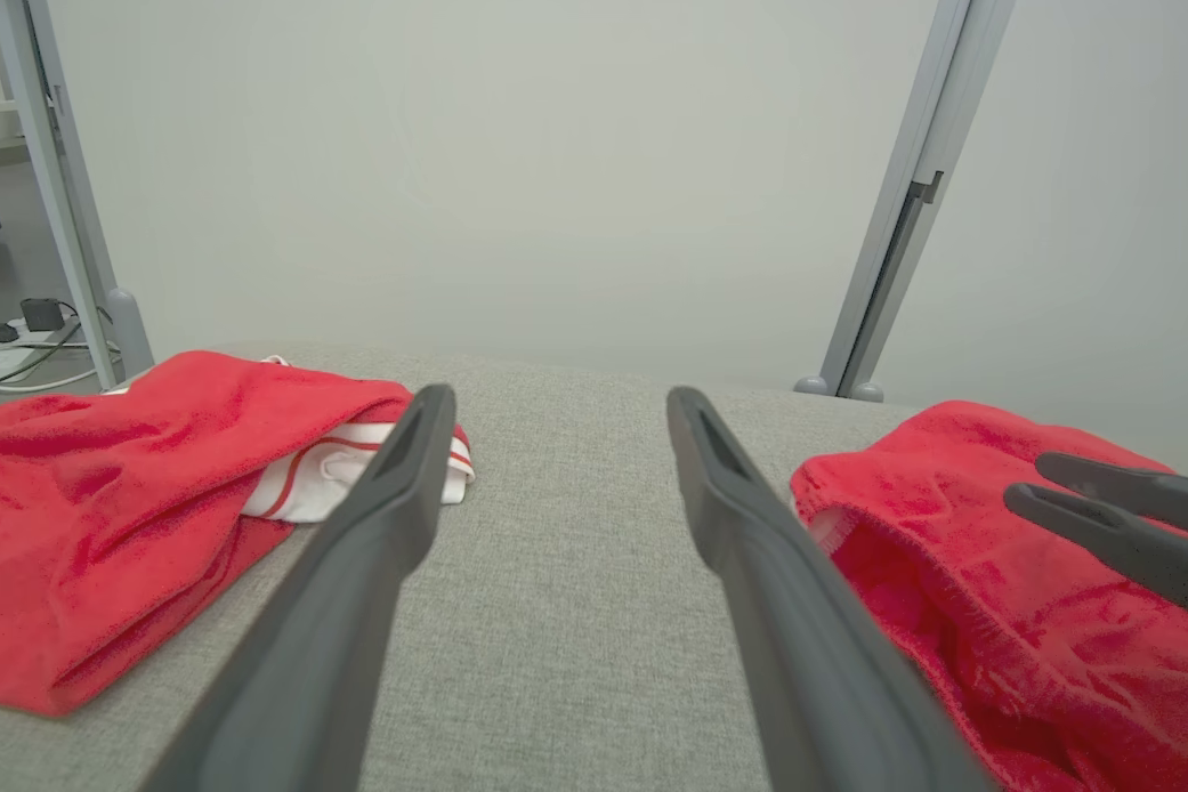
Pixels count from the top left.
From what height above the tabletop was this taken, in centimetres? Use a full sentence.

The camera is 19.6 cm above the tabletop.

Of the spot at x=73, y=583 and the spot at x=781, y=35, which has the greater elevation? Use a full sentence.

The one that's higher is the spot at x=781, y=35.

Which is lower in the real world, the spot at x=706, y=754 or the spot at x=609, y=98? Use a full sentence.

The one that's lower is the spot at x=706, y=754.

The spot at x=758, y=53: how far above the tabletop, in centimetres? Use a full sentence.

The spot at x=758, y=53 is 21.0 cm above the tabletop.

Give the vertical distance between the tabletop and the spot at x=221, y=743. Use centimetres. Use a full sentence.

Relative to the tabletop, the height of the spot at x=221, y=743 is 14.0 cm.

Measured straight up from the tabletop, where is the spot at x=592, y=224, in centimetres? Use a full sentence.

Measured up from the tabletop, the spot at x=592, y=224 is at 2.4 cm.

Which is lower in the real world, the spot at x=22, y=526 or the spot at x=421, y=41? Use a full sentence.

The one that's lower is the spot at x=22, y=526.

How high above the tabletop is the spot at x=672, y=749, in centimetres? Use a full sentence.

The spot at x=672, y=749 is 0.0 cm above the tabletop.

